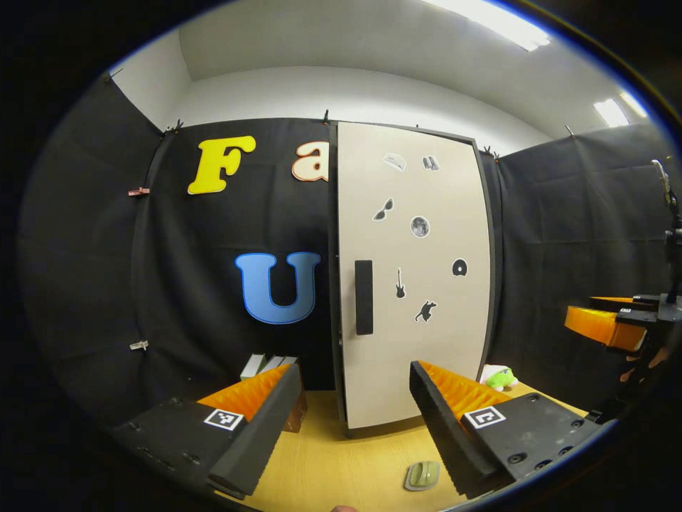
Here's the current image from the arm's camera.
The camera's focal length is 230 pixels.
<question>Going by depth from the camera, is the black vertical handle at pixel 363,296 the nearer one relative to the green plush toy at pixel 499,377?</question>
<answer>Yes.</answer>
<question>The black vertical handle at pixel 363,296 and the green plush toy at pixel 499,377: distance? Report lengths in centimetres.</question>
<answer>That's roughly 74.9 centimetres.</answer>
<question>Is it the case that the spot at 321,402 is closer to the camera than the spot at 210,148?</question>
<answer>Yes.</answer>
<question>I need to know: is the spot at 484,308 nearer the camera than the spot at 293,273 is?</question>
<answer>Yes.</answer>
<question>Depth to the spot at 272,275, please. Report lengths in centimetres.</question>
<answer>82.1 centimetres or so.</answer>
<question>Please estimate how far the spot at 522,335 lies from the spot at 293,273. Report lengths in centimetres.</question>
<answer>They're about 112.4 centimetres apart.</answer>
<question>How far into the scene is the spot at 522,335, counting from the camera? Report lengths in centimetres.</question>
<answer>About 78.4 centimetres.</answer>
